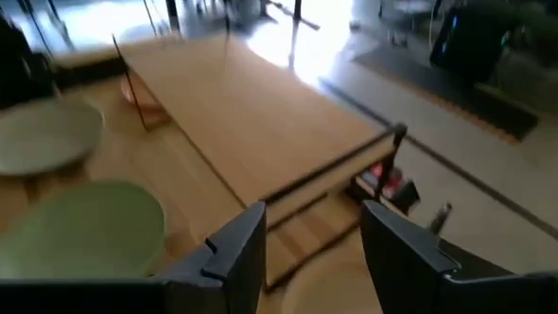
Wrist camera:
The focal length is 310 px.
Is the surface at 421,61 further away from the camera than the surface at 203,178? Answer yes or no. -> yes
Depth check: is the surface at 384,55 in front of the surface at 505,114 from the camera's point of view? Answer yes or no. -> no
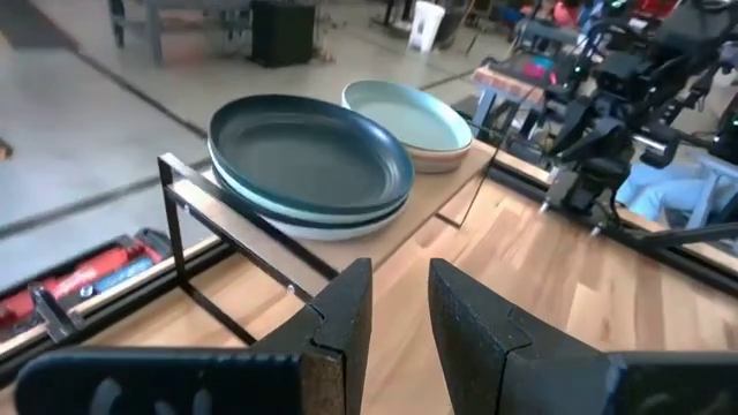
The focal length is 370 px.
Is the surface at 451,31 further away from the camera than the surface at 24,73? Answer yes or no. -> yes
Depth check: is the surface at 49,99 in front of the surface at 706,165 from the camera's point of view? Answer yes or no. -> no
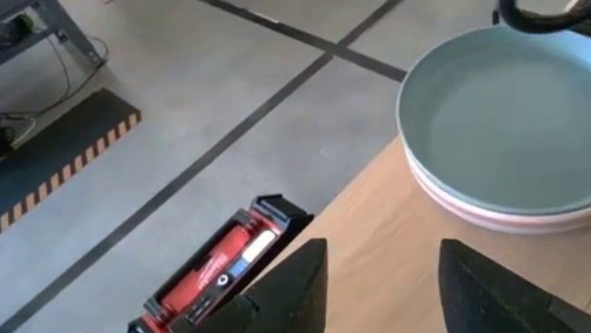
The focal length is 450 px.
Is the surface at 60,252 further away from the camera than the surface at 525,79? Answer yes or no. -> yes
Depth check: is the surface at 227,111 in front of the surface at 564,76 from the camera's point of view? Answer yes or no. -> no
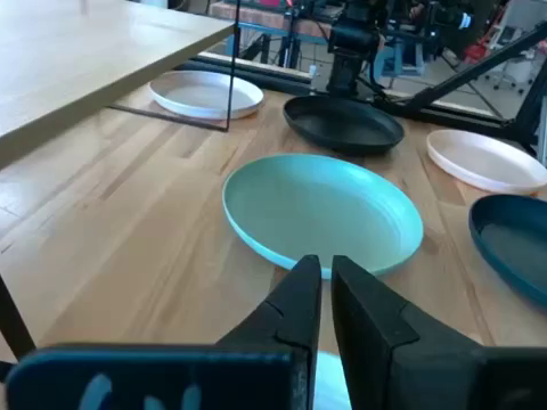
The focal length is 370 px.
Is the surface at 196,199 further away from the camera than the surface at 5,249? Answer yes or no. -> yes
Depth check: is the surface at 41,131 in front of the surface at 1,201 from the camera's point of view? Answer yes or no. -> yes
